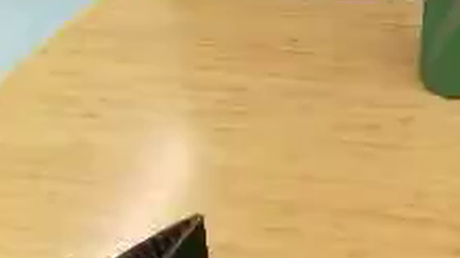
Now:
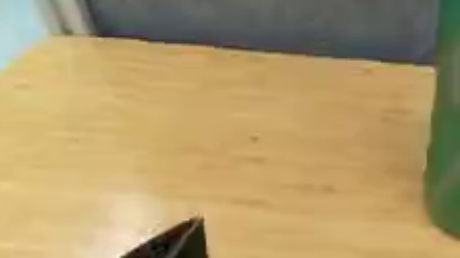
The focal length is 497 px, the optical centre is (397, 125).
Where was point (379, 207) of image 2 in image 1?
[388, 79]
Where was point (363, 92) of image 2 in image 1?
[374, 14]
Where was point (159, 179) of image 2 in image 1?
[230, 63]
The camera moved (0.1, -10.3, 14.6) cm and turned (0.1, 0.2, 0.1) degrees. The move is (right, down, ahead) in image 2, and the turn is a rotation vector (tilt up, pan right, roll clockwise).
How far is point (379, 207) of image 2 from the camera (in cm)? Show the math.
Match in image 1: (388, 79)
Lens distortion: small
Without the rotation = (388, 79) rotated by (-0.1, -0.2, -0.1) degrees = (386, 80)
Shift in y = 80 - 207 = -127 px
Pixels from centre = 80 - 125 = -45 px
Depth = (focal length × move down - pixels from centre × move ahead) / shift = (497 × (-10.3) - (-45) × 14.6) / (-127) = (-5119.1 - (-657)) / (-127) = -4462.1 / (-127) = 35.1 cm
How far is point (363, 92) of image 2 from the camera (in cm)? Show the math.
Match in image 1: (374, 14)
Lens distortion: small
Without the rotation = (374, 14) rotated by (-0.1, -0.2, -0.1) degrees = (372, 15)
Shift in y = 15 - 92 = -77 px
Pixels from centre = 15 - 125 = -110 px
Depth = (focal length × move down - pixels from centre × move ahead) / shift = (497 × (-10.3) - (-110) × 14.6) / (-77) = (-5119.1 - (-1606)) / (-77) = -3513.1 / (-77) = 45.6 cm
